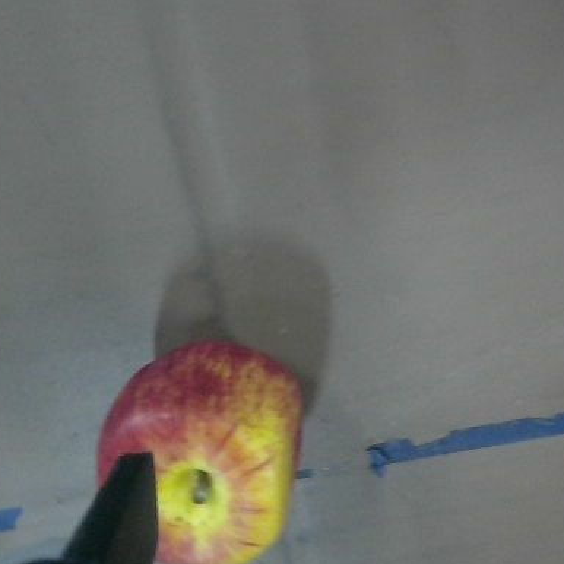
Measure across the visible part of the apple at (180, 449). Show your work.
Real size ≈ 6.5 cm
Edge pixels: (101, 434), (294, 471)
Apparent size = √((294 − 101)² + (471 − 434)²) = 197 px
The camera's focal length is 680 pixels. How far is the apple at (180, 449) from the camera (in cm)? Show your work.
Depth = focal length × real size / apparent size = 680 × 6.5 / 197 = 22.4 cm
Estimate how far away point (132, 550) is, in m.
0.127
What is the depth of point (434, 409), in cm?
27.2
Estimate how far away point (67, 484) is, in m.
0.282
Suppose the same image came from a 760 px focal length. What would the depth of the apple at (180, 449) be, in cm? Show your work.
Depth = focal length × real size / apparent size = 760 × 6.5 / 197 = 25.1 cm
